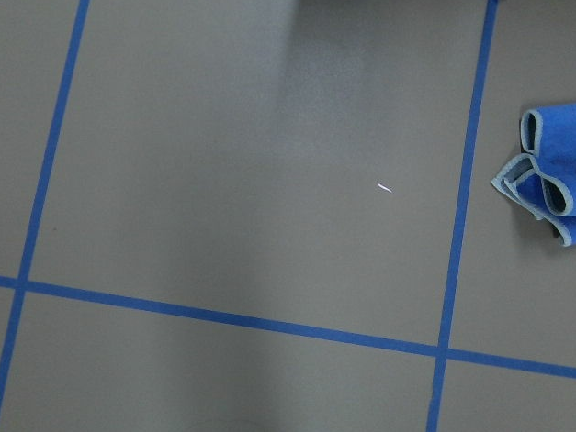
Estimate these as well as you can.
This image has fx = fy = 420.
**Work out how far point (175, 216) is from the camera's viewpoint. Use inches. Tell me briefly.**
Point (175, 216) is at a depth of 16.0 in.

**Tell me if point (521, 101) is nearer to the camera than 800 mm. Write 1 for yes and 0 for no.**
1

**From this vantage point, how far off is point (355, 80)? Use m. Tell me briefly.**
Point (355, 80) appears at a camera distance of 0.416 m.

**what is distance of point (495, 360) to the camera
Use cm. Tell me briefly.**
Looking through the camera, point (495, 360) is about 39.6 cm away.

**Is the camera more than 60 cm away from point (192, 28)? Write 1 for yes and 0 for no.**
0

